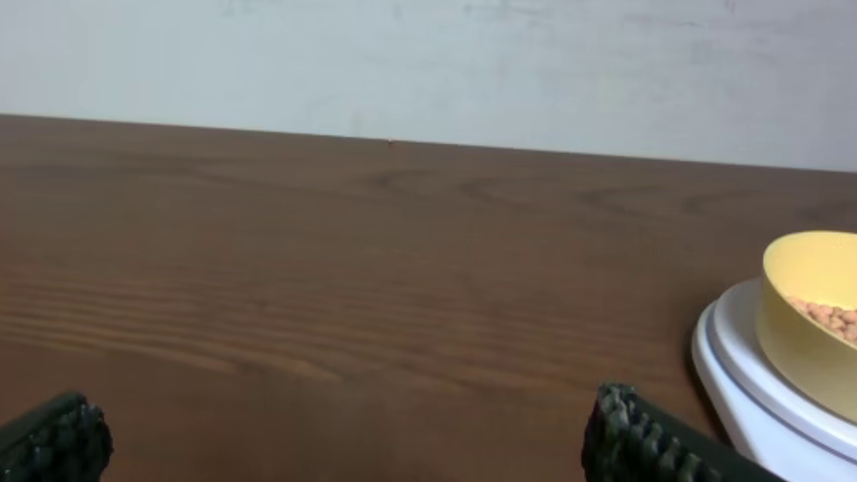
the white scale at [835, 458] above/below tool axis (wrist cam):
Down: 13.7cm.
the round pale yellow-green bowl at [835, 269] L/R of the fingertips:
Right.
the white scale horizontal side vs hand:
Right.
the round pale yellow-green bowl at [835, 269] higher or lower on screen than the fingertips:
Higher.
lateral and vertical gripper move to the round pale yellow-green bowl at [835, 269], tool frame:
Right: 27.1cm, then down: 8.6cm.
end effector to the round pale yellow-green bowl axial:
20.0cm.
